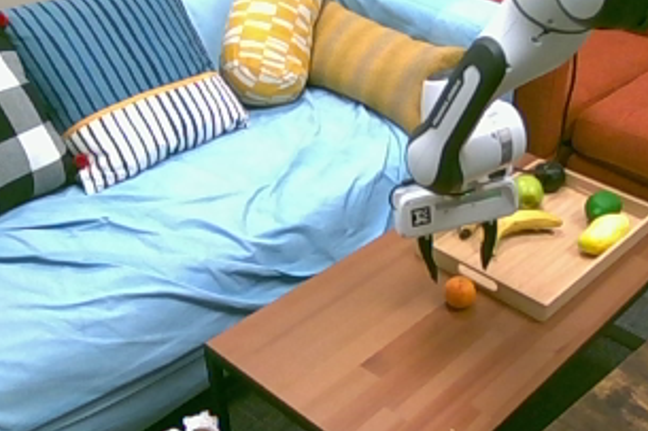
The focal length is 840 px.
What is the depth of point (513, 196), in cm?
133.1
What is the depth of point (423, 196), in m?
1.297
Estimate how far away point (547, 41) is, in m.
0.973
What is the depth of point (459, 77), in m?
1.041
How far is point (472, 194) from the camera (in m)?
1.319
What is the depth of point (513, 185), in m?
1.319
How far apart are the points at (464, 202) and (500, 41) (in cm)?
36.9
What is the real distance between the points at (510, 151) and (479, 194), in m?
0.163
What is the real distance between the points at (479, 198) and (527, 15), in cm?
40.8
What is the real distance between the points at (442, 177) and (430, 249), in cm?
25.0
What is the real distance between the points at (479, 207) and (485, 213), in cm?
1.7
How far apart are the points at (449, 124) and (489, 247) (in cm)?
35.2
